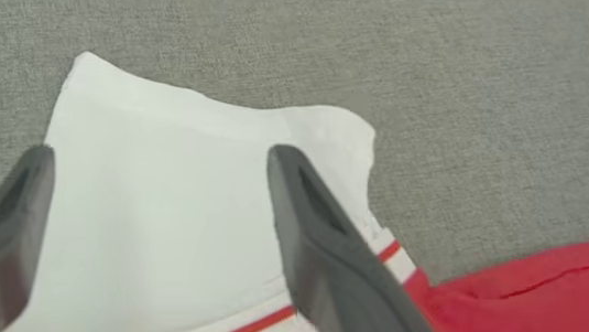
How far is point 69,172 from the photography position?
0.576ft

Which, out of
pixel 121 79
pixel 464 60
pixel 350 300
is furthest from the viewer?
pixel 464 60

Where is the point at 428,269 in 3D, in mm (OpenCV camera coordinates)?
(48, 38, 225)

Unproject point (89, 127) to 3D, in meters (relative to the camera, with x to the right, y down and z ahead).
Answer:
(-0.073, -0.013, 0.184)

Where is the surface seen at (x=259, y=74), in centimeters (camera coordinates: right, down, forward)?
(-1.5, -3.8, 22.9)

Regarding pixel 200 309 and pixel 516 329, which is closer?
pixel 200 309

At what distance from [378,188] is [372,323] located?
0.519 feet

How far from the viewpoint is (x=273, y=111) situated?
0.727ft

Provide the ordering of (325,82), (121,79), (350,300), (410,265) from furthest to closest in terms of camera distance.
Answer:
1. (325,82)
2. (410,265)
3. (121,79)
4. (350,300)

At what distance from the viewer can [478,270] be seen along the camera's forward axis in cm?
23.6

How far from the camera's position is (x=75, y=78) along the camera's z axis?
0.189 meters

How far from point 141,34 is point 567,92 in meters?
0.215

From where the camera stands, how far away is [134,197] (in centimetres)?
18.3

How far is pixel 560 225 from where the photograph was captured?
26.3cm

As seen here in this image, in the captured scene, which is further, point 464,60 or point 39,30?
point 464,60

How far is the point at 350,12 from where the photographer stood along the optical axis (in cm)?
26.9

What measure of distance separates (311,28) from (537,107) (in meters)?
0.116

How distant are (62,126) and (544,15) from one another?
27.2cm

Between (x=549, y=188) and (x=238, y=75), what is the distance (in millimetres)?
146

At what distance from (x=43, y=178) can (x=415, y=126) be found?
0.619ft

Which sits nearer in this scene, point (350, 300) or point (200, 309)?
point (350, 300)

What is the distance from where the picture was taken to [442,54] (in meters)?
0.279

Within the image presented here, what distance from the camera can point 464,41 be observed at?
0.953 ft
